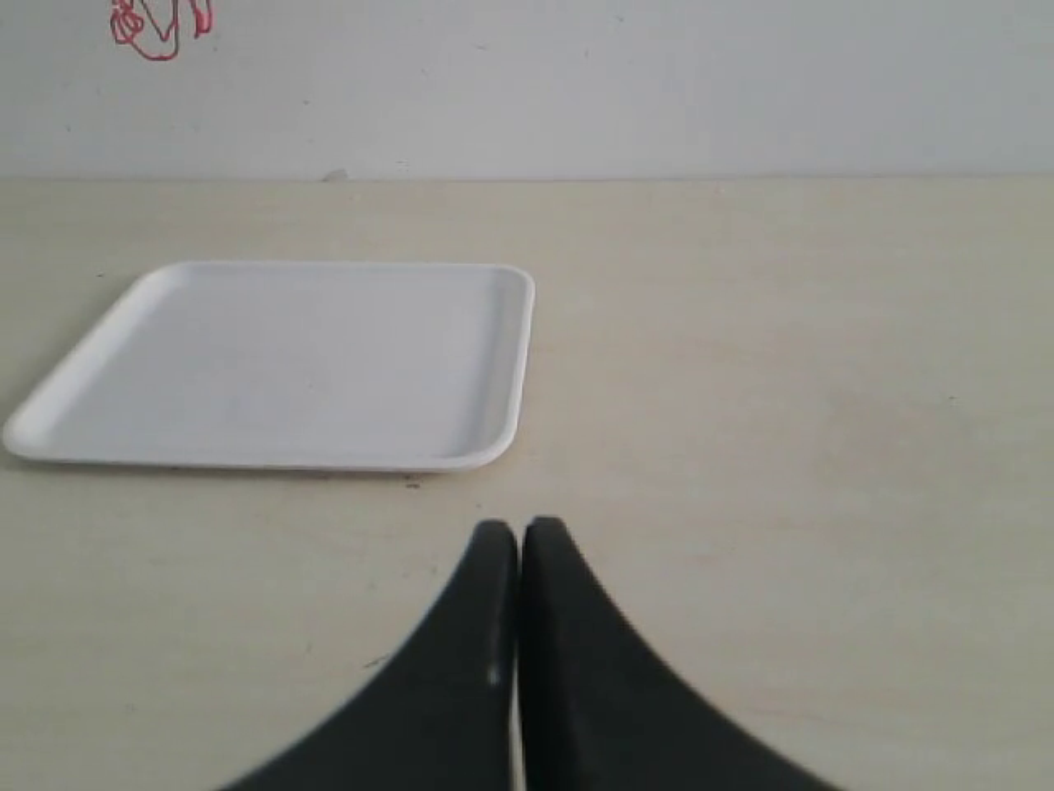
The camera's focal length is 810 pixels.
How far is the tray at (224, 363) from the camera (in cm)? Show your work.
Actual size ≈ 26.4 cm
Opposite edges: (61, 362), (523, 369)
Size in pixels = √((523 - 61)² + (369 - 362)²) = 462 px
Distance = focal length · actual size / size in pixels = 810 · 26.4 / 462 = 46.3 cm
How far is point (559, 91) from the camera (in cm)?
62.7
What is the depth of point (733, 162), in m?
0.648
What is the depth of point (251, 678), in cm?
30.9
